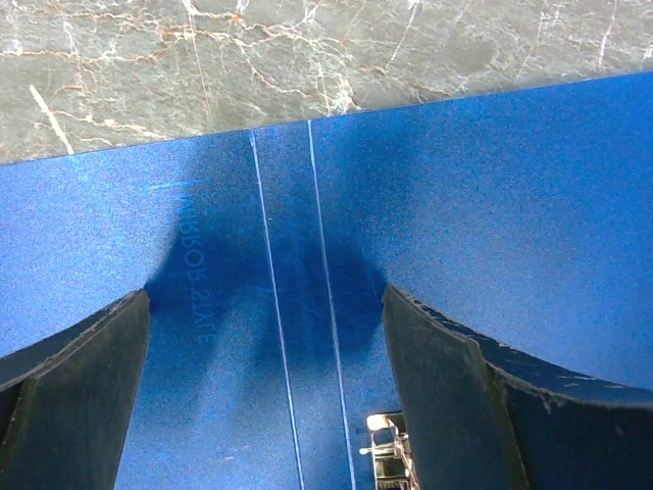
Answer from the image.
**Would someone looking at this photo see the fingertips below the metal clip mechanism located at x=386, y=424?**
no

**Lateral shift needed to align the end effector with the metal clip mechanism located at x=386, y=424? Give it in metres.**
0.041 m to the right

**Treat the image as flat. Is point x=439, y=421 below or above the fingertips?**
below

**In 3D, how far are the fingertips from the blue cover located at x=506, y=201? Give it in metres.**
0.084 m

